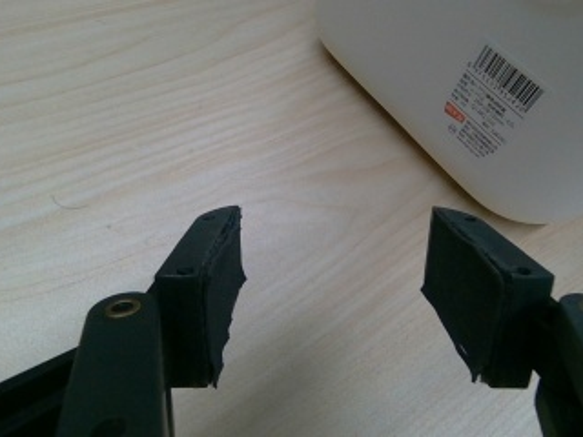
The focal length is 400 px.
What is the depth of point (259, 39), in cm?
21.9
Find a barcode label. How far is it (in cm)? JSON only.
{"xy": [516, 84], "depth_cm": 12.5}
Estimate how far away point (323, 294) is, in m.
0.14
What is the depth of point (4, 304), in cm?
12.9
